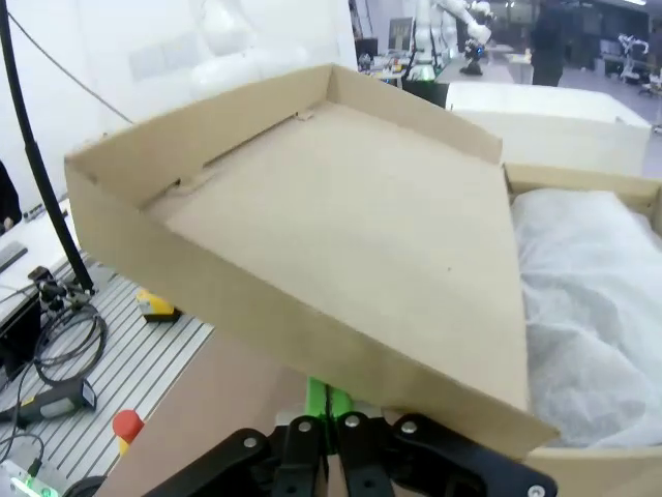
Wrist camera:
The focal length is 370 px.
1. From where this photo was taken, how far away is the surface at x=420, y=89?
268.6 cm
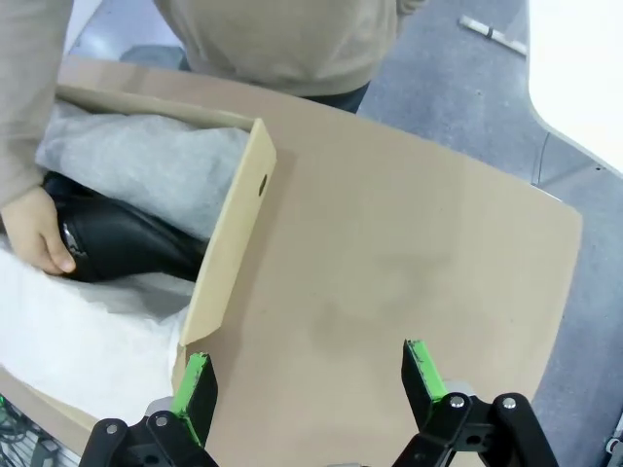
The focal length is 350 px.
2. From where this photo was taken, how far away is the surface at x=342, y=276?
39.8 cm
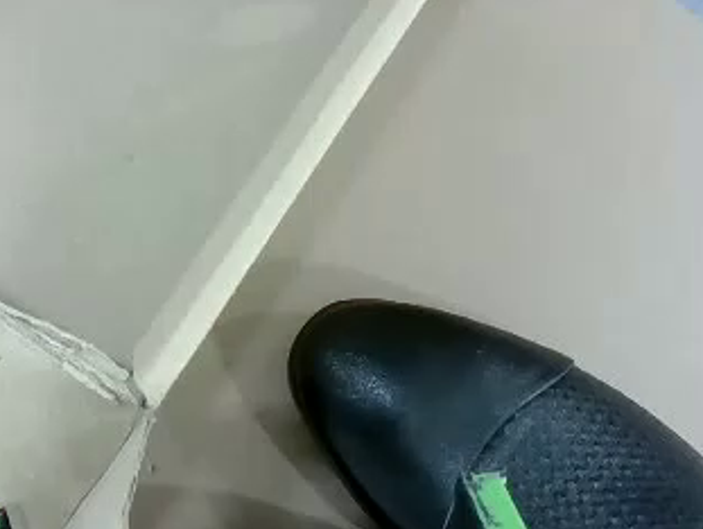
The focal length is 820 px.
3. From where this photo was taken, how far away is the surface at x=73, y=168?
26.0 cm
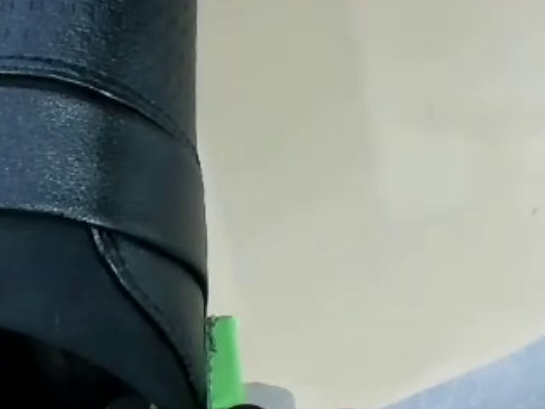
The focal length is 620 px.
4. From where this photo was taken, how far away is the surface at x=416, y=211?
36.2 cm
